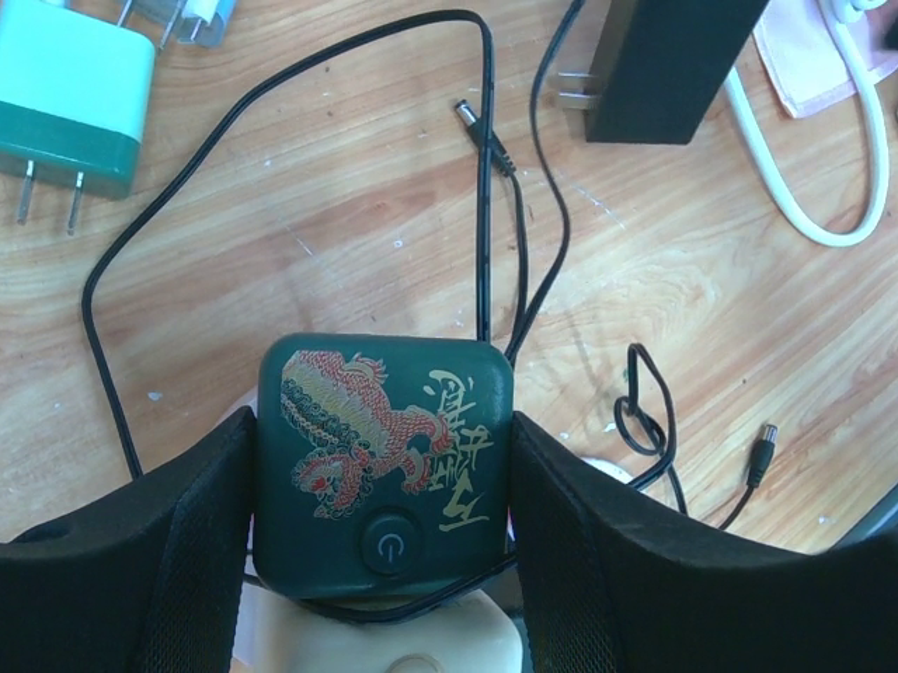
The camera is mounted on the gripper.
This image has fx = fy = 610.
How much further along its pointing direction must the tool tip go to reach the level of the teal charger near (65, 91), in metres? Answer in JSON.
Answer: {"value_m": 0.075}
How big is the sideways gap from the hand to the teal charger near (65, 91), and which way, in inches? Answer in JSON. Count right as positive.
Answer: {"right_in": -3.5}
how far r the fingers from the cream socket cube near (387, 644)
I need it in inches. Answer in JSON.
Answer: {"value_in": 2.0}
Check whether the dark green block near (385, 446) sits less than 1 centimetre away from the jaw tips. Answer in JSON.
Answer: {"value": false}
